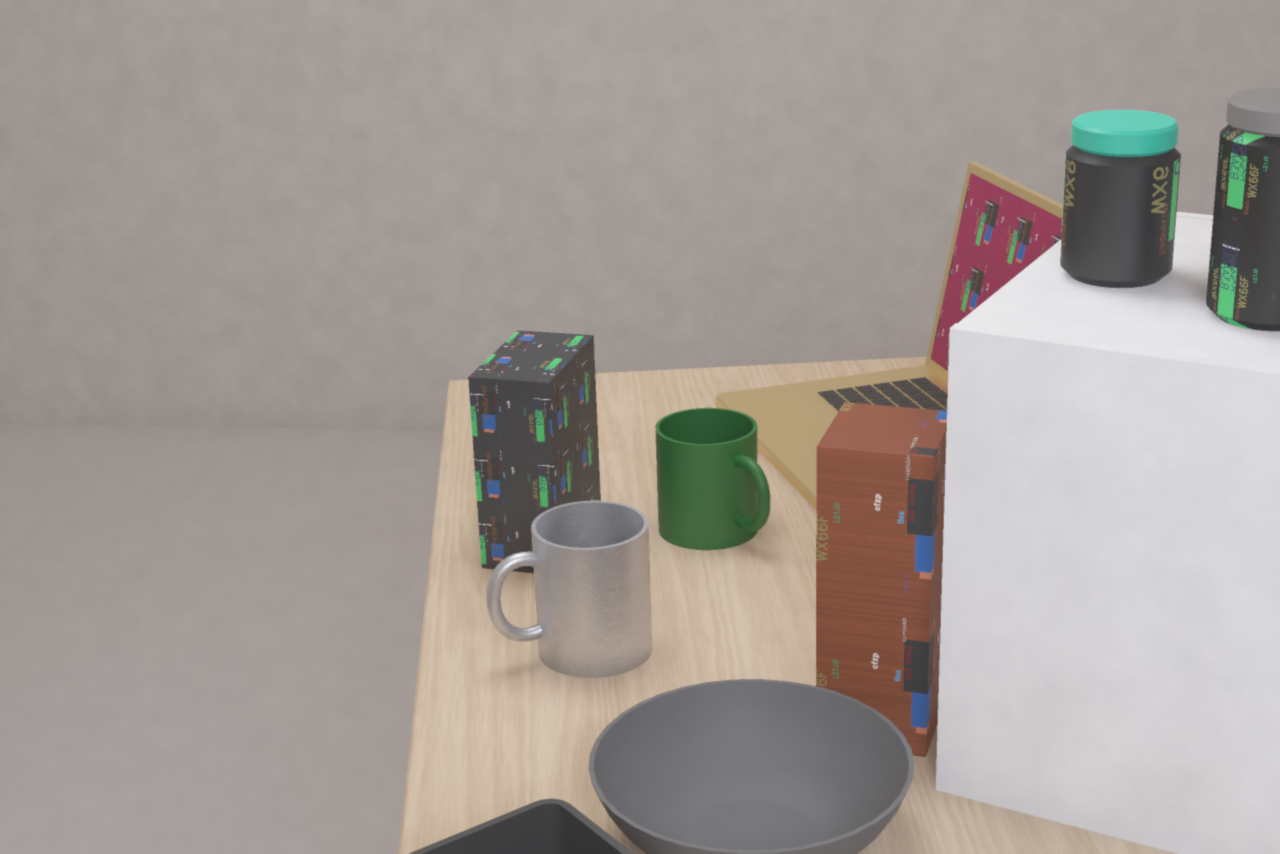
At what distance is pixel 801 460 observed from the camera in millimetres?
1625

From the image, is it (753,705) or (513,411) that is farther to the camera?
(513,411)

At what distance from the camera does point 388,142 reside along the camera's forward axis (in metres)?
3.737

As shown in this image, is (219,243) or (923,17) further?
(219,243)

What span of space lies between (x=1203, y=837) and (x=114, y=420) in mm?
3311

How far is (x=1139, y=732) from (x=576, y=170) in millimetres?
2754

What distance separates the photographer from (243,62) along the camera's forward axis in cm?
371.1

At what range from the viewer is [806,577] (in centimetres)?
144.1

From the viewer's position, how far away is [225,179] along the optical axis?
380.7 cm

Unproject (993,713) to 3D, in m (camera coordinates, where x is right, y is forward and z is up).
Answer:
(0.212, 1.121, -0.172)

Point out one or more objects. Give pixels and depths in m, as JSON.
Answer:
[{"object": "box", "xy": [532, 436], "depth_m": 1.417}, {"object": "bowl", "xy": [751, 770], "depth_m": 1.166}]

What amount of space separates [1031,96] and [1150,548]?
8.699 feet

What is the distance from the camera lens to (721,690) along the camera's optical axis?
3.866 ft

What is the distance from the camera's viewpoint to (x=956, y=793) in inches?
45.45

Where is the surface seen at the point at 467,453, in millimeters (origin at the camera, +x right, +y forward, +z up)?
(-156, 1696, -24)

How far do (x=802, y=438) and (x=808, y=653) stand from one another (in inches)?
14.79

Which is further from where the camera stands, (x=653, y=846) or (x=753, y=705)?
(x=753, y=705)

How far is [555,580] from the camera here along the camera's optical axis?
50.65 inches
